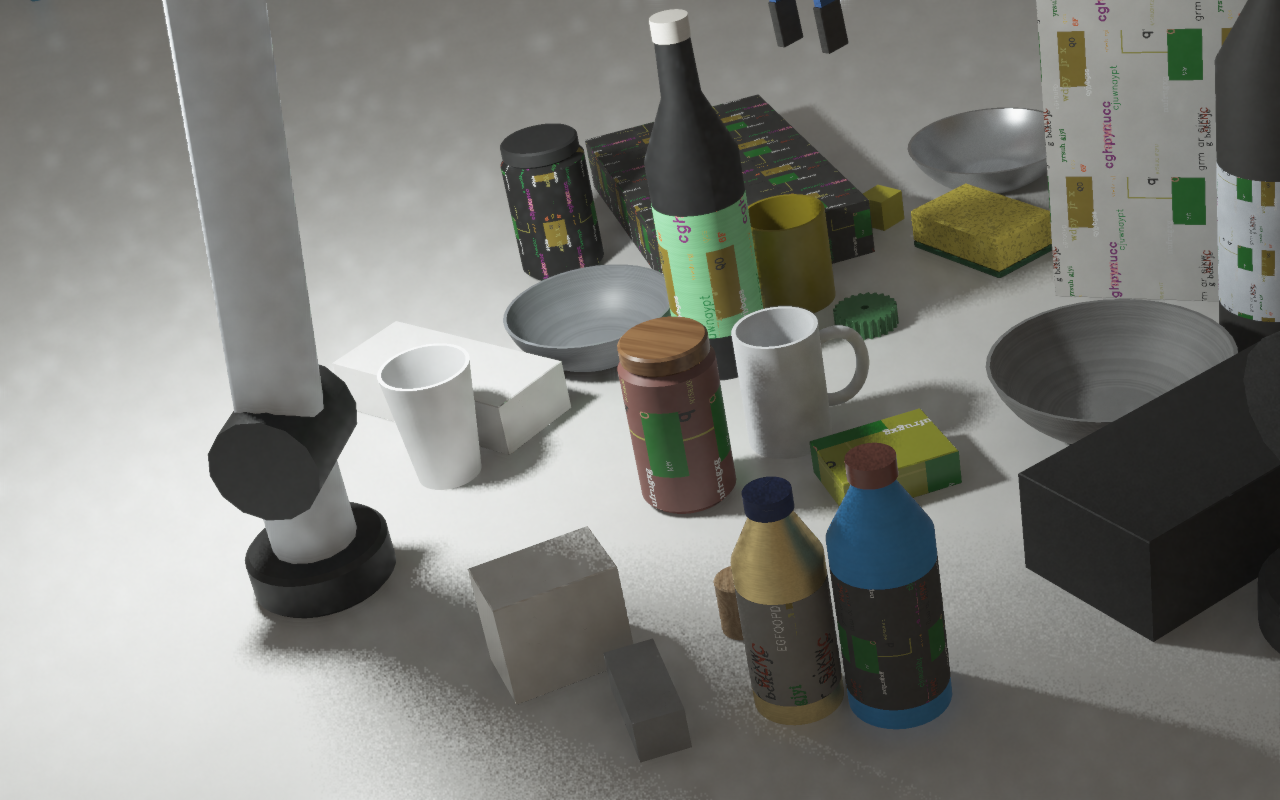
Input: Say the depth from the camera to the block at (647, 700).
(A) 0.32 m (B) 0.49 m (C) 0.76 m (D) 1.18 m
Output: (D) 1.18 m
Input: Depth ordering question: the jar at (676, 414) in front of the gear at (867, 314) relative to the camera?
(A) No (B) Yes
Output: (B) Yes
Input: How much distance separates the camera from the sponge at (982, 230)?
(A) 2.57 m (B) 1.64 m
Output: (B) 1.64 m
